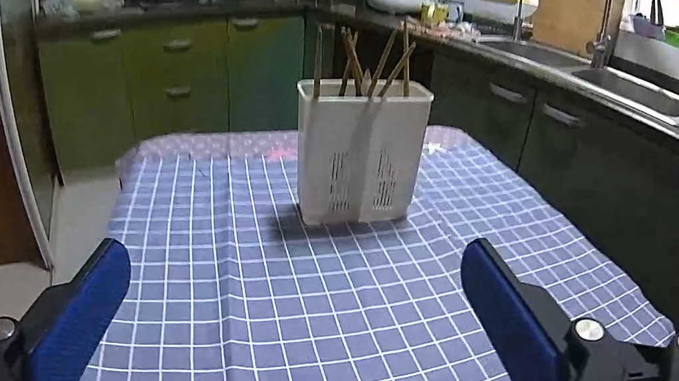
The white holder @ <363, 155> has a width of 14.1 cm.
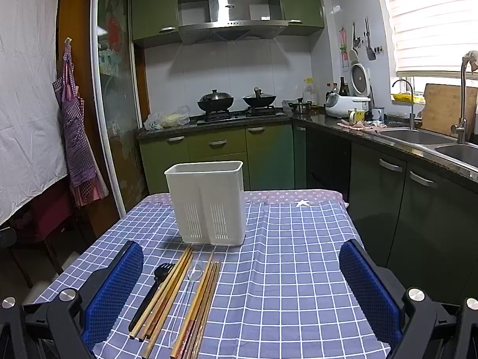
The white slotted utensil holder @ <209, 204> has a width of 14.5 cm.
